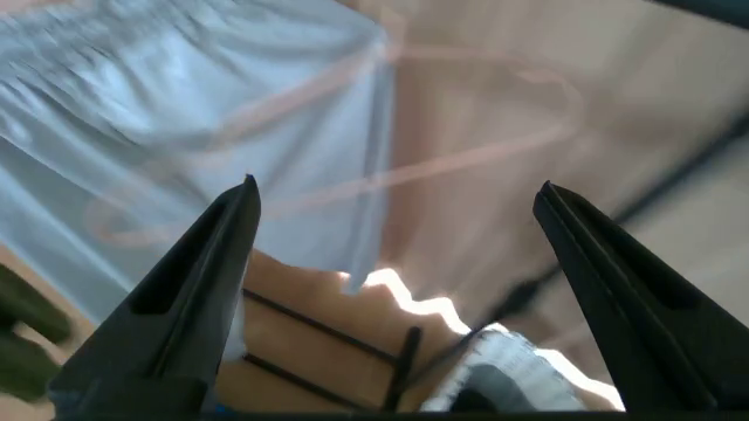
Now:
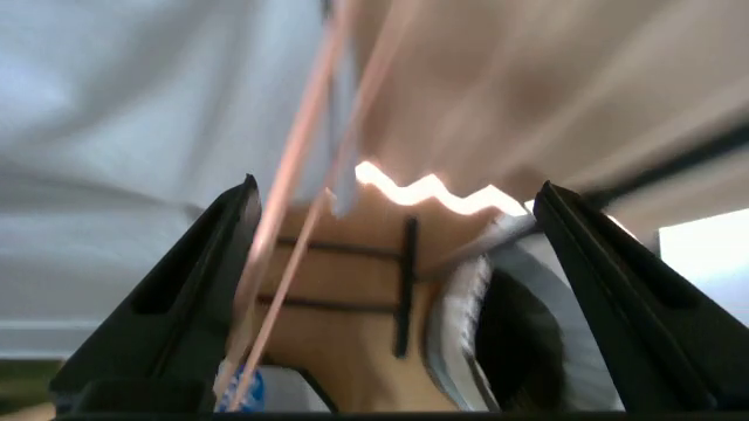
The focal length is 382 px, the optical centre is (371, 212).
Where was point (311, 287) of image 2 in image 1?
[304, 366]
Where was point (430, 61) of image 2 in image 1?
[451, 187]
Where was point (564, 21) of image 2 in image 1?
[557, 179]
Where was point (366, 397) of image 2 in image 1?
out of view
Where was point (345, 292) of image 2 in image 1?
[335, 381]
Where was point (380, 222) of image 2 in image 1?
[386, 324]
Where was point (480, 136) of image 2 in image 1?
[490, 264]
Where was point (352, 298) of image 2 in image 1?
[340, 389]
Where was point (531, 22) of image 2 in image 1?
[532, 174]
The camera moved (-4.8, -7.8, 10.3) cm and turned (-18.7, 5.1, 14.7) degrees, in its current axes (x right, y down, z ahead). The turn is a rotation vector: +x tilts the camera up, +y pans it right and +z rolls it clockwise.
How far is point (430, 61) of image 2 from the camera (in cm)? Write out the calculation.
Same point in image 1: (451, 187)
Lens distortion: small
Corrected for the turn = (451, 187) rotated by (18.7, -5.1, -14.7) degrees = (395, 40)
Shift in x = 395 - 430 = -35 px
Pixels from centre = 395 - 371 = 24 px
Depth = (focal length × move right - pixels from centre × move ahead) / shift = (382 × (-4.8) - 24 × 10.3) / (-35) = (-1833.6 - 247.2) / (-35) = -2080.8 / (-35) = 59.5 cm
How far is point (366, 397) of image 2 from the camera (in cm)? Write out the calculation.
Same point in image 1: out of view, so can't triangulate
Estimated depth ≈ 93.1 cm
